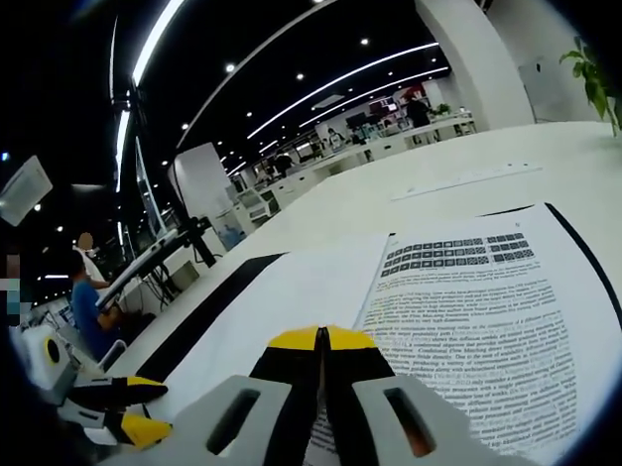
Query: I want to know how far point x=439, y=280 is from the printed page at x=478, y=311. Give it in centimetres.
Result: around 4.1 centimeters
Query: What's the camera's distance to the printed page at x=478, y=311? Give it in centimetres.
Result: around 8.4 centimeters
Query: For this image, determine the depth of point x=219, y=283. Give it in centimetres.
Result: around 36.8 centimeters
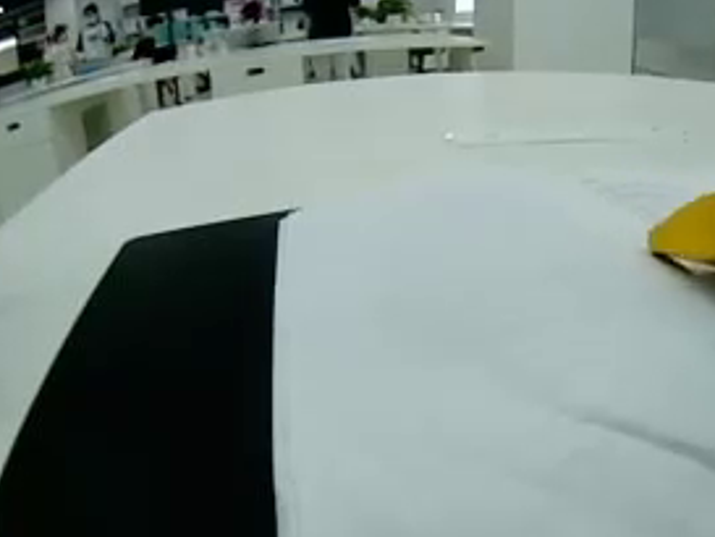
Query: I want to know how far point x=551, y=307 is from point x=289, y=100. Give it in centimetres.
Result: around 71.0 centimeters
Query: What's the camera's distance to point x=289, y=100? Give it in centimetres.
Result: around 83.6 centimeters
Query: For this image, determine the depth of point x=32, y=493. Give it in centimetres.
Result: around 15.5 centimeters
